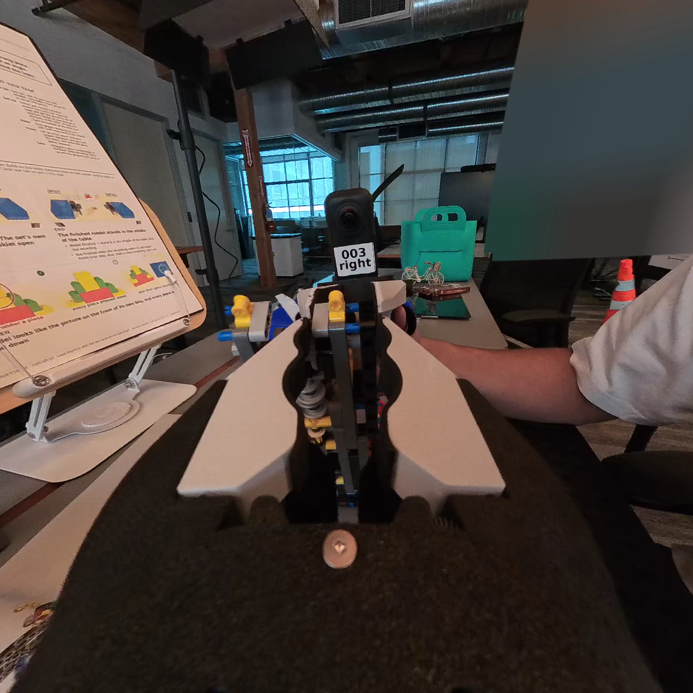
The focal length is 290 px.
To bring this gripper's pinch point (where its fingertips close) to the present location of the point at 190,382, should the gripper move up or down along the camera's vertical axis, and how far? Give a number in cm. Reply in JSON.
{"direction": "down", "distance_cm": 8.3}

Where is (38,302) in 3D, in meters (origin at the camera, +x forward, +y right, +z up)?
(0.323, -0.342, 0.049)

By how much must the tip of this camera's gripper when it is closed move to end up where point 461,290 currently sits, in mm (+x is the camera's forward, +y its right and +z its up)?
(983, 449, 206)

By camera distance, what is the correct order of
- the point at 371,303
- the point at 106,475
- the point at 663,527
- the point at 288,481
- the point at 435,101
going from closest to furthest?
the point at 288,481
the point at 371,303
the point at 106,475
the point at 663,527
the point at 435,101

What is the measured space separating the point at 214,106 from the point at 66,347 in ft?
20.76

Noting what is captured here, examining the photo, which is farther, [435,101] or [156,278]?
[435,101]

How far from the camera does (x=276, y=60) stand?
2.127ft

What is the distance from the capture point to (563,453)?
33.4 centimetres

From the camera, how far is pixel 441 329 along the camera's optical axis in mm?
775

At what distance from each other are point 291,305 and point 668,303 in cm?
46.4

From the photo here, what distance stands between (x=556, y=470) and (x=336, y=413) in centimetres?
28.5

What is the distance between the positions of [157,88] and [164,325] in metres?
5.49

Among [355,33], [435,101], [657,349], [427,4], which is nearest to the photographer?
[657,349]

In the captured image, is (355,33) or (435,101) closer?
(355,33)

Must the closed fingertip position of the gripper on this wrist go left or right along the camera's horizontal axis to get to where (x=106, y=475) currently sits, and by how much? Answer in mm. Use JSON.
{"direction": "left", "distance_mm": 287}

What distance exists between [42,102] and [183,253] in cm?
176.7

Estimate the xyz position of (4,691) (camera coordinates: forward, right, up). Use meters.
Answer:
(0.162, -0.191, -0.193)

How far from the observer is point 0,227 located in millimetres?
315

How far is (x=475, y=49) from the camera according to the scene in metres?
3.94

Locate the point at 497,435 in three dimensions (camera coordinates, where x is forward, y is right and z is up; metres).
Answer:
(0.075, 0.039, -0.023)

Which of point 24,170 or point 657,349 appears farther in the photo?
point 24,170

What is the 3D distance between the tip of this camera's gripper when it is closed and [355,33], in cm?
386.8

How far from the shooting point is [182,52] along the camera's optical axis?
603 mm

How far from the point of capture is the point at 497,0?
2.43 meters

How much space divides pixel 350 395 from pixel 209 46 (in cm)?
92.0

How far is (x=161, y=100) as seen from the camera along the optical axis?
4.04m

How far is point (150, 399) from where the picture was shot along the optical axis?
502 millimetres
